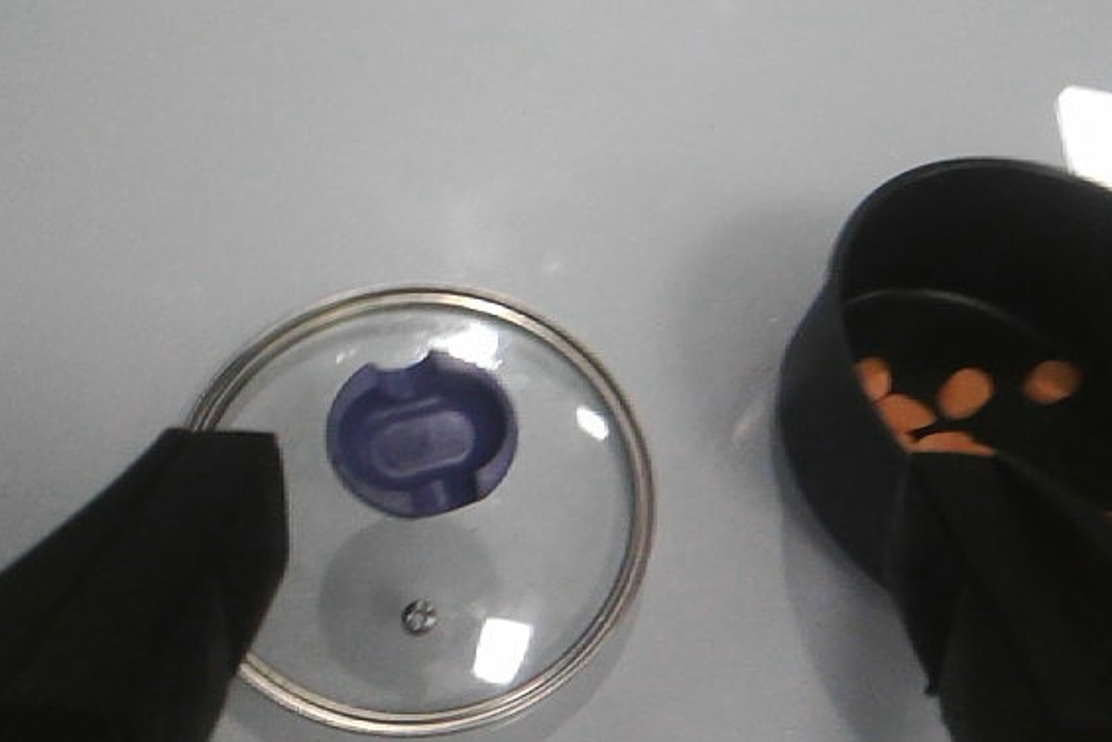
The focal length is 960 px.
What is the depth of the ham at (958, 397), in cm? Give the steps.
Real size ≈ 2.5 cm
Endpoints: (943, 411), (985, 374)
Size in pixels = √((985 − 943)² + (411 − 374)²) = 56 px
Depth = focal length × real size ÷ size in pixels = 960 × 2.5 ÷ 56 = 42.9 cm
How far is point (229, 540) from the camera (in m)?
0.090
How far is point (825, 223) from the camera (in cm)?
46.2
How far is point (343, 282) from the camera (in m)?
0.407
